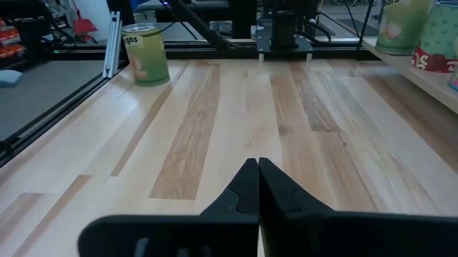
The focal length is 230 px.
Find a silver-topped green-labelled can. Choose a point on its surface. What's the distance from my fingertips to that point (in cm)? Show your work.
Where the fingertips would meet: pixel (254, 169), depth ~ 10.9 cm
Silver-topped green-labelled can: pixel (142, 38), depth ~ 38.6 cm
Ahead = object depth - fingertip depth = 38.6 - 10.9 = 27.7 cm
Right of the fingertips ~ -16.0 cm
Down from the fingertips ~ -17.2 cm
Distance = sqrt(ahead**2 + right**2 + down**2) = sqrt(27.7**2 + (-16.0)**2 + (-17.2)**2) = 36.3 cm
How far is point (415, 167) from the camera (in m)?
0.247
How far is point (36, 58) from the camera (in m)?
0.586
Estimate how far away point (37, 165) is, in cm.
27.0
